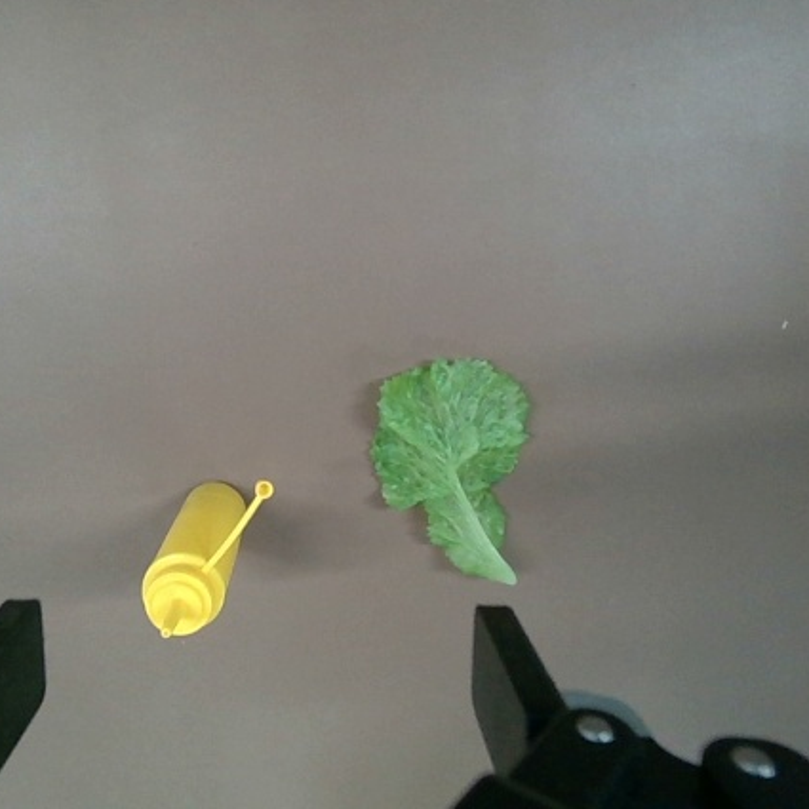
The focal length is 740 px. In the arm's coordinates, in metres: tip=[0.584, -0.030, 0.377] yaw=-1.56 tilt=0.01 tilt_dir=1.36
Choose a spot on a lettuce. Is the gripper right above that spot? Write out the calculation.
Lettuce: at (448, 446)
Going straight down, the gripper lands at: (297, 377)
Gap right in the picture ≈ 0.108 m
Gap up in the picture ≈ -0.048 m
Picture right, in the arm's axes = (cos(yaw), sin(yaw)) = (cos(-1.56), sin(-1.56)) = (0.011, -1.000)
Picture up, in the arm's axes = (-sin(yaw), cos(yaw)) = (1.000, 0.011)
Move = gap right × picture right + gap up × picture up = 0.108 × (0.011, -1.000) + (-0.048) × (1.000, 0.011) = (-0.047, -0.109) m
Target = tip + move = (0.584, -0.030) + (-0.047, -0.109) = (0.537, -0.139) m
Length of the move = √((-0.047)² + (-0.109)²) = 0.119 m
Lined up (within 0.02 m)? 0.119 ≥ 0.02, so no
